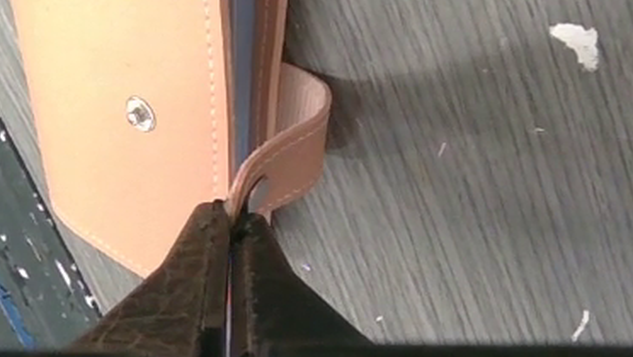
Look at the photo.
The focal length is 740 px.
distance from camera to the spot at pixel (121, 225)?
191 mm
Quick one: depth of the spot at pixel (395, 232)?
180 mm
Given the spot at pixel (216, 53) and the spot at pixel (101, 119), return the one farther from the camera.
the spot at pixel (101, 119)
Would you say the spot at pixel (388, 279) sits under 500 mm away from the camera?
yes
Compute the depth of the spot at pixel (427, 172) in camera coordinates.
167 mm
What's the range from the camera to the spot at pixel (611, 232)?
152 mm
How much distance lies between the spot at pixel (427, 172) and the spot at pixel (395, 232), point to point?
20 mm
